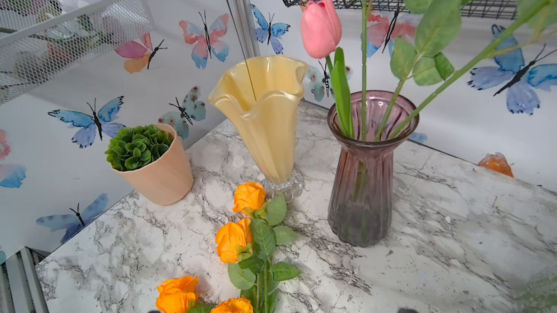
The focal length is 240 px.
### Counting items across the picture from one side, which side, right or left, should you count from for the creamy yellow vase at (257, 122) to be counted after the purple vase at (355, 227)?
Right

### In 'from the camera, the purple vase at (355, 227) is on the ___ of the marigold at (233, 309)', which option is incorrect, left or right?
Left

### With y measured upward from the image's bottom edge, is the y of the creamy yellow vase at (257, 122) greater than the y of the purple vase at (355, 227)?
Yes

